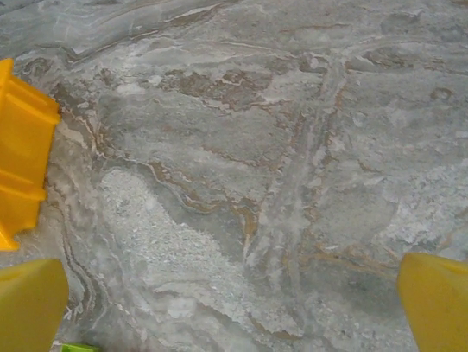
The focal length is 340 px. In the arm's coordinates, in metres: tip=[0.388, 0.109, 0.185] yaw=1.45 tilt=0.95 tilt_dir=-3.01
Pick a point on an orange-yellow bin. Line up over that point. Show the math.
Orange-yellow bin: pixel (4, 120)
Going straight down, the gripper lands at: (313, 295)
Error right in the picture ≈ -0.256 m
Error up in the picture ≈ 0.155 m
Picture right, in the arm's axes = (cos(yaw), sin(yaw)) = (cos(1.45), sin(1.45)) = (0.121, 0.993)
Picture up, in the arm's axes = (-sin(yaw), cos(yaw)) = (-0.993, 0.121)
Move = error right × picture right + error up × picture up = -0.256 × (0.121, 0.993) + 0.155 × (-0.993, 0.121) = (-0.185, -0.235) m
Target = tip + move = (0.388, 0.109) + (-0.185, -0.235) = (0.203, -0.126) m
Length of the move = √((-0.185)² + (-0.235)²) = 0.299 m
Lined up to begin with (within 0.02 m)? 0.299 ≥ 0.02, so no
